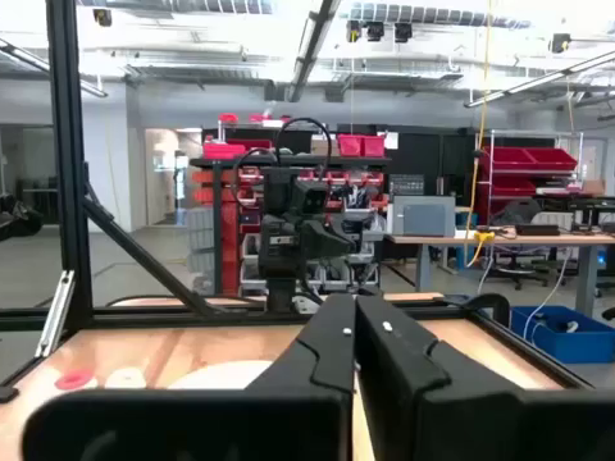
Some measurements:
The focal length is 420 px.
How far is the point at <378, 343> located from the point at <137, 160> (inches)? Tell me briefly. Around 200.5in.
distance camera the point at <447, 428>
[inches] Tell me briefly. Close to 1.9in.
What depth does the camera see the point at <132, 323> at (inches)? Answer in a sentence. I'd estimate 28.3in.
